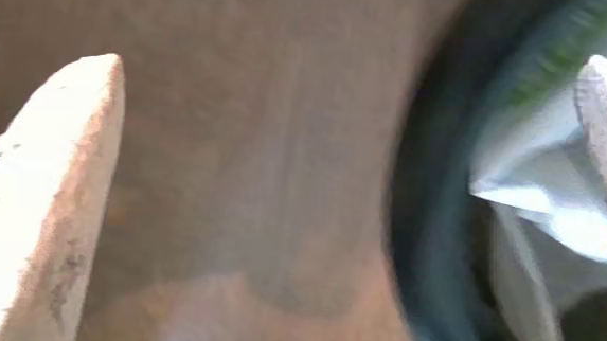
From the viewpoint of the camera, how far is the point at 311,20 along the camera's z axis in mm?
527

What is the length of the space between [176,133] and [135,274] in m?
0.164

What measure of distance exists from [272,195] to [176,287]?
0.148 m

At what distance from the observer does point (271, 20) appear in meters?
0.533

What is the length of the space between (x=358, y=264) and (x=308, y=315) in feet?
0.250

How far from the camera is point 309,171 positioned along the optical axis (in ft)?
1.921

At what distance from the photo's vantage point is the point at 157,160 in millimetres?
611

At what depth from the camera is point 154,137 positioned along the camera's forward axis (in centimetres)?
60.1

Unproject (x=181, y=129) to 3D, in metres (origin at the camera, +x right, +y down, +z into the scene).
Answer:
(-0.106, -0.036, 0.593)

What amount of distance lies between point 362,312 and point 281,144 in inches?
7.02

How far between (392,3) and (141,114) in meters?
0.237

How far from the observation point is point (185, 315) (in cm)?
68.2

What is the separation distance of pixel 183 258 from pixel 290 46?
23.8 cm

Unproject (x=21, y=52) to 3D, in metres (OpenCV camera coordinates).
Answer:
(-0.247, -0.104, 0.589)

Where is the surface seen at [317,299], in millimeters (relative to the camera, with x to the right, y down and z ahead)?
(13, 117, 642)

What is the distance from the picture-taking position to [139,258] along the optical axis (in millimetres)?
664

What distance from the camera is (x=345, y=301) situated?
0.636m

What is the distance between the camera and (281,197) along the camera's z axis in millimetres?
602
